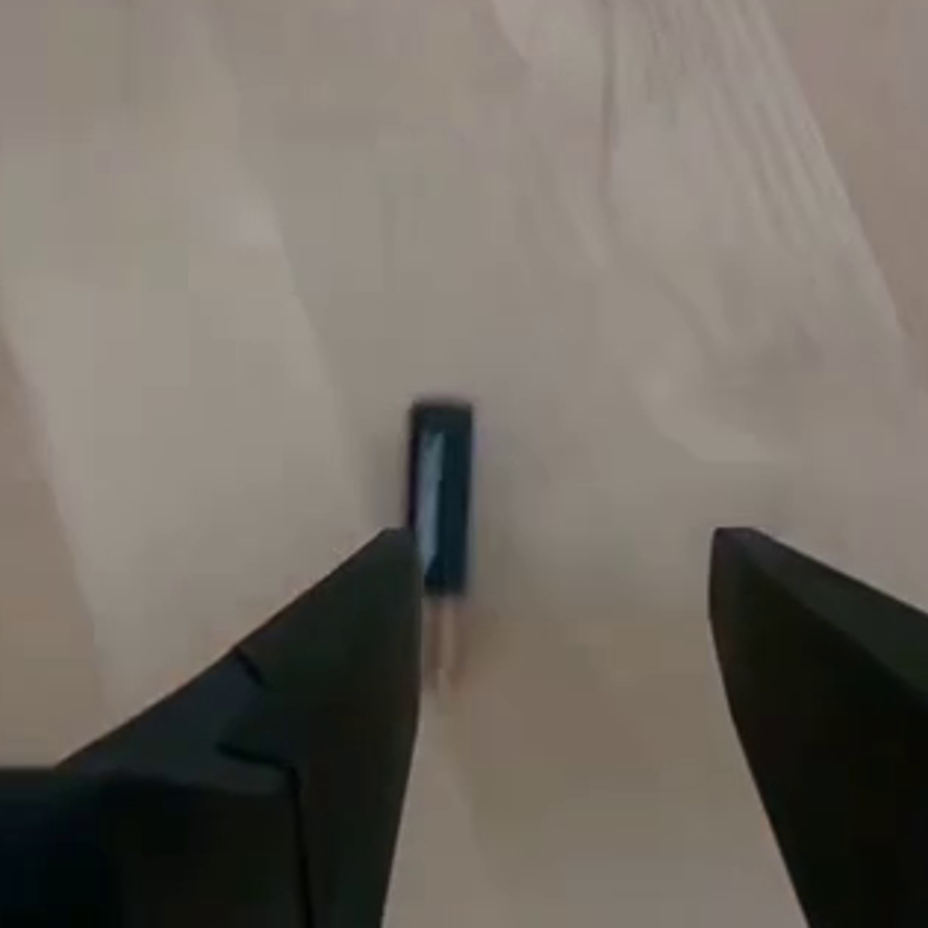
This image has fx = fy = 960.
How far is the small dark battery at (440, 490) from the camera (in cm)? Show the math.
True size ≈ 3.1 cm
Edge pixels: (440, 399), (440, 596)
Apparent size = 596 − 399 = 197 px
Depth = focal length × true size ÷ apparent size = 960 × 3.1 ÷ 197 = 15.1 cm
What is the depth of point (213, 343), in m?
0.158
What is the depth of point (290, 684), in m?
0.068
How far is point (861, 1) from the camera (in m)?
0.177
